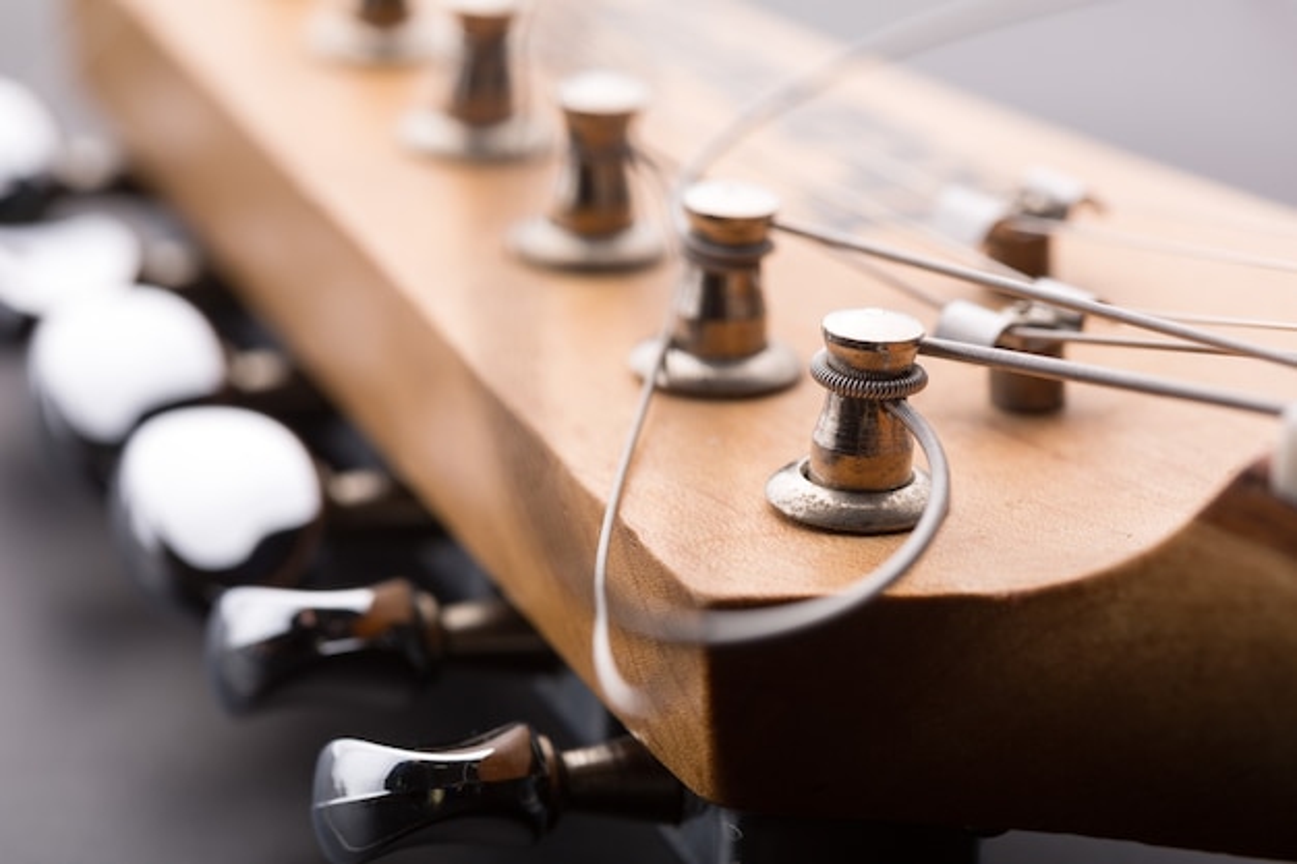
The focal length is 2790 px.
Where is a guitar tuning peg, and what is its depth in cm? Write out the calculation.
Pixel: (353, 639)
Edge pixels: (208, 643), (531, 630)
Size in pixels = sqrt((531 - 208)^2 + (643 - 630)^2) = 323 px
True size: about 2.3 cm
Depth = focal length * true size / size in pixels = 2790 * 2.3 / 323 = 19.9 cm
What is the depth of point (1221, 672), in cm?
17.1
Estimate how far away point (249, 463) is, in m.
0.213
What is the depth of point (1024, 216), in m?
0.216
